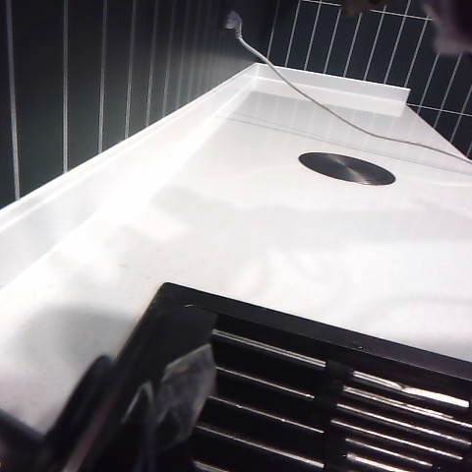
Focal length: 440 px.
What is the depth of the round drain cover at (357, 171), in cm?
73.6
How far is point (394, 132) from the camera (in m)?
1.126
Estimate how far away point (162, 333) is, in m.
0.310
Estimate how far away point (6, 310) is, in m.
0.317
